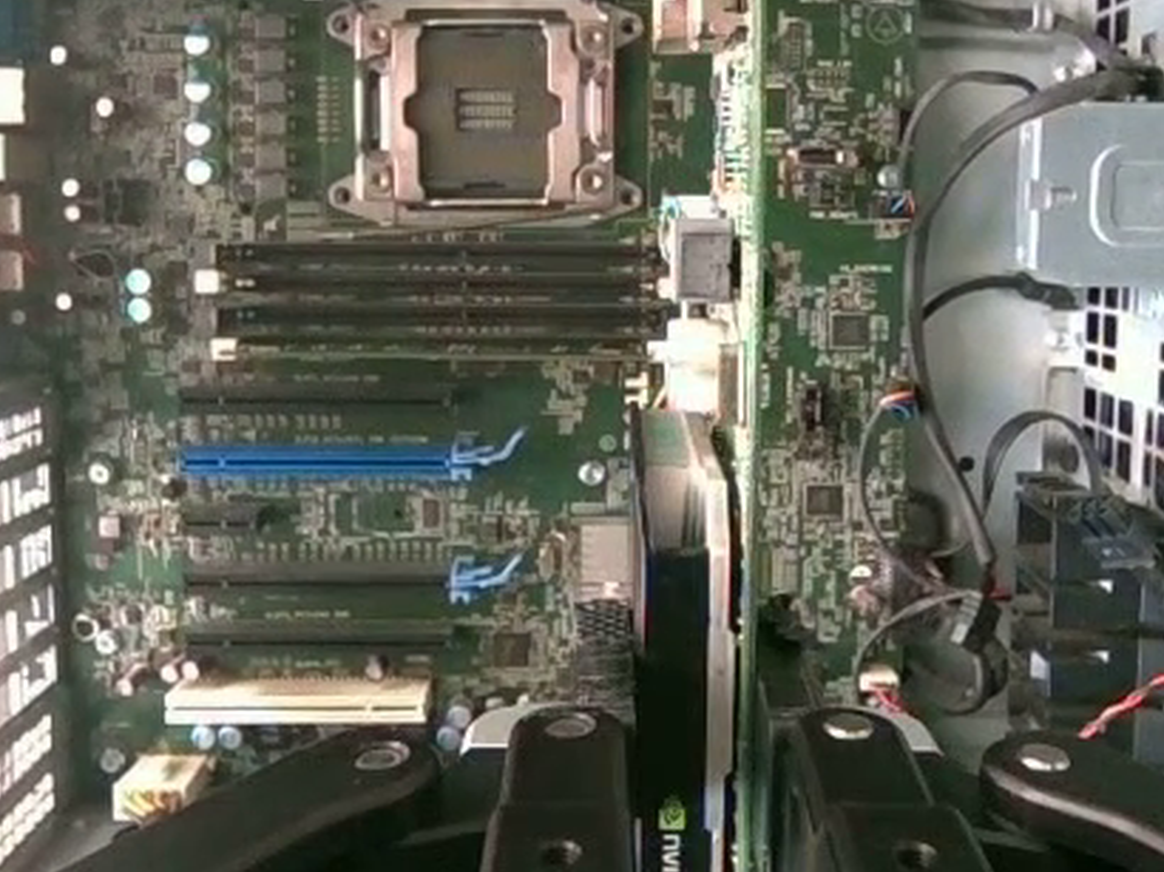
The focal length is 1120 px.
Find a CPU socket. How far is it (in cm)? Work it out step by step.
Pixel: (486, 89)
Opposite edges: (356, 112), (611, 112)
Size in pixels = 611 - 356 = 255 px
Real size: about 8.3 cm
Depth = focal length * real size / size in pixels = 1120 * 8.3 / 255 = 36.5 cm
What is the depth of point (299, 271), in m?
0.37
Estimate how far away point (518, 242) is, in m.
0.37
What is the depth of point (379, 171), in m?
0.36
